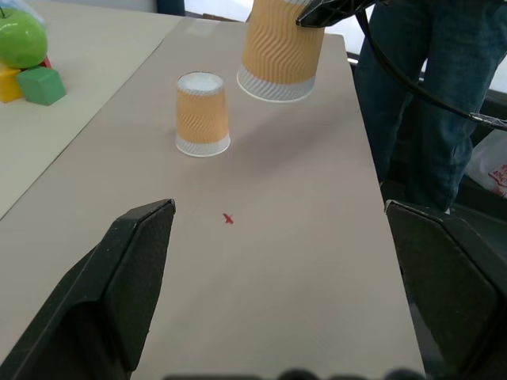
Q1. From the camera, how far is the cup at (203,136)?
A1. about 375 millimeters

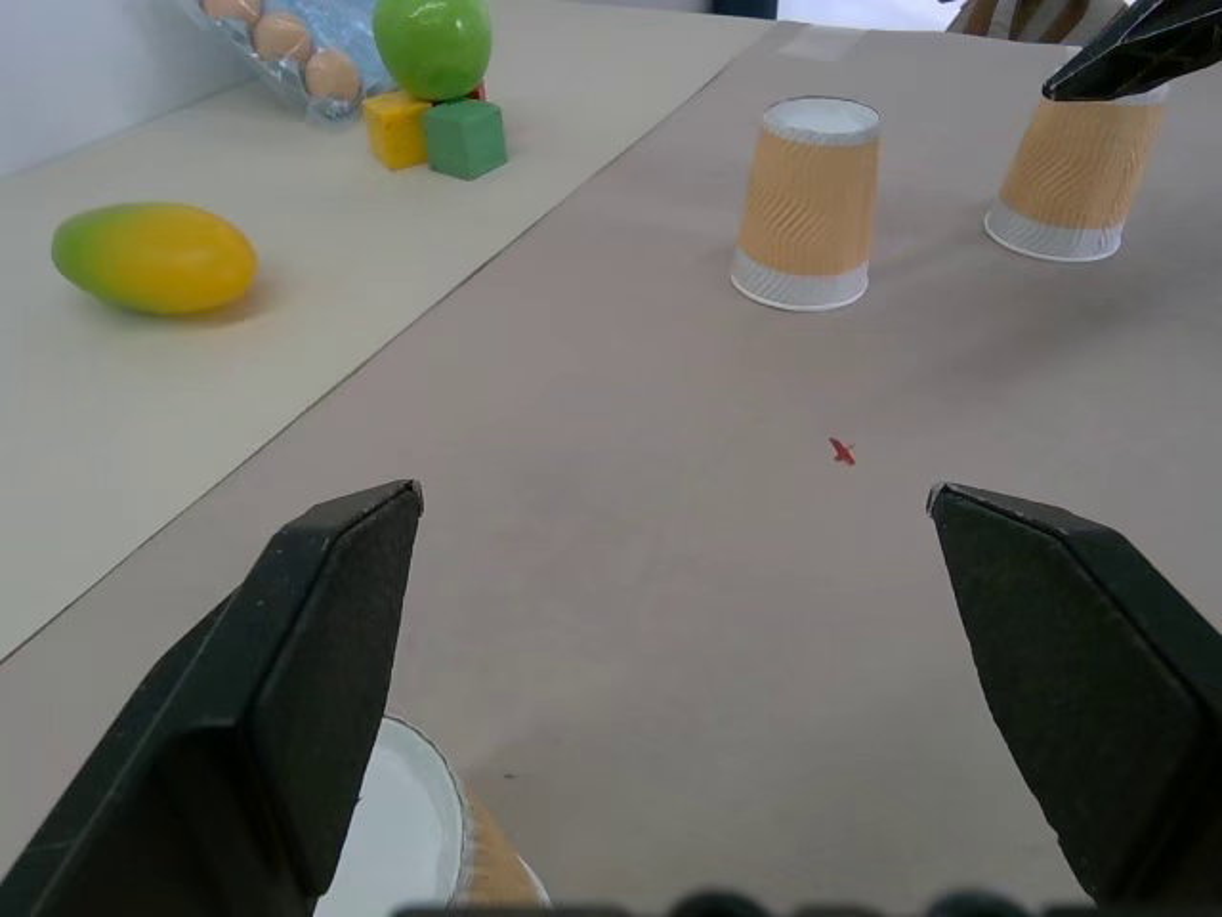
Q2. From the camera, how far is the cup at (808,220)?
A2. about 350 millimeters

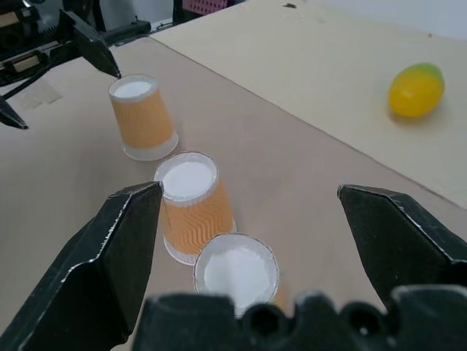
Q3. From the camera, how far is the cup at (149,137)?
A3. about 339 millimeters

